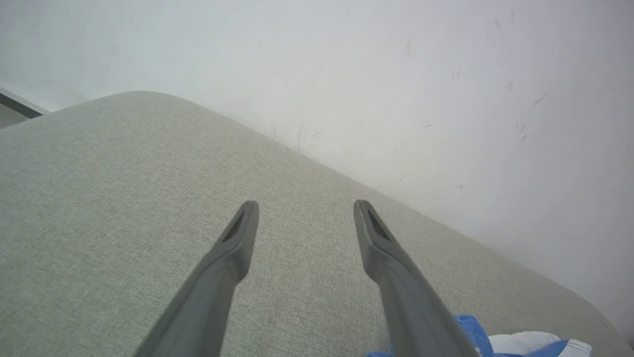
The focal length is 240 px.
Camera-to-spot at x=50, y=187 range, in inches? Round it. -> approx. 8 in
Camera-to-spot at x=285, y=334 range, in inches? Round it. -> approx. 7 in
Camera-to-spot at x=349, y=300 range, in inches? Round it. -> approx. 9 in
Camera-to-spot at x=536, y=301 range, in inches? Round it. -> approx. 15 in
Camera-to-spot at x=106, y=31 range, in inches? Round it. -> approx. 21 in
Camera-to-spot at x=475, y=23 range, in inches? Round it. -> approx. 16 in
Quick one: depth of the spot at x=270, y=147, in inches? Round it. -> approx. 17 in
